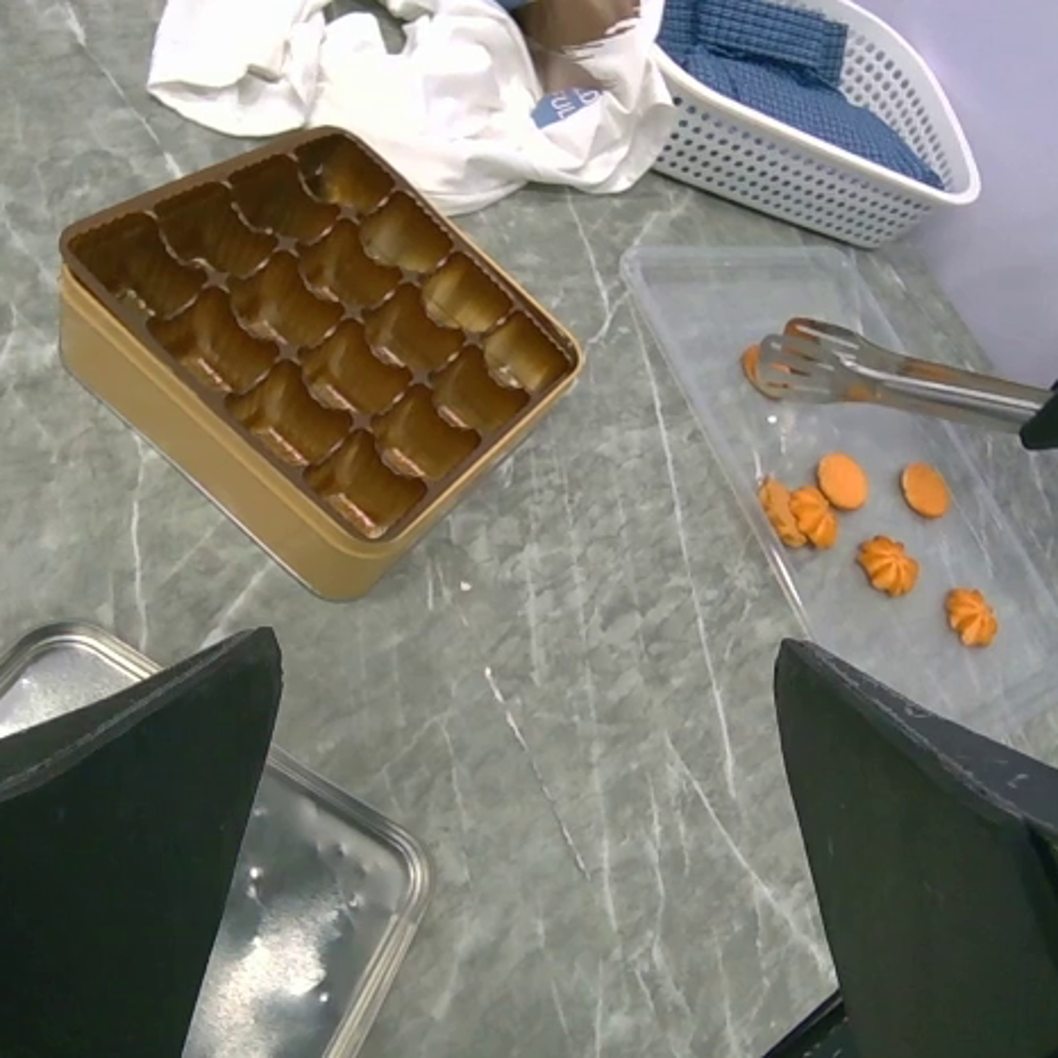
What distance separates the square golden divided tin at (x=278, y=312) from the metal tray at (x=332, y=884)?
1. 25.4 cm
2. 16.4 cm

1

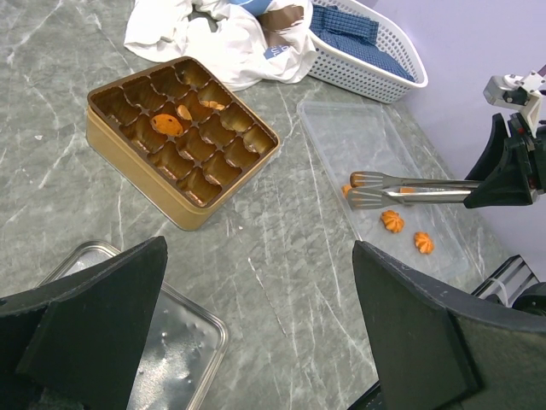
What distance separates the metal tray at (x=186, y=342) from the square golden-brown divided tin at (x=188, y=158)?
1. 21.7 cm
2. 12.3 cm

1

